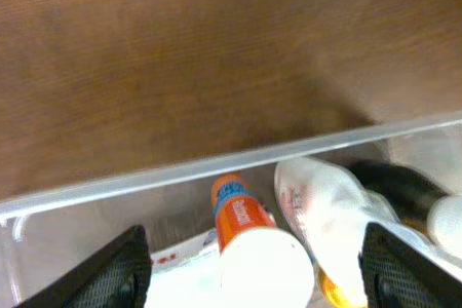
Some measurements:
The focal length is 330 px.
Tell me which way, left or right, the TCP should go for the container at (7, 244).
Left
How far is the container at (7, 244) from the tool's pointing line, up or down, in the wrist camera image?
Down by 4.2 inches
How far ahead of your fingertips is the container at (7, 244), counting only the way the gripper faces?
3.9 inches
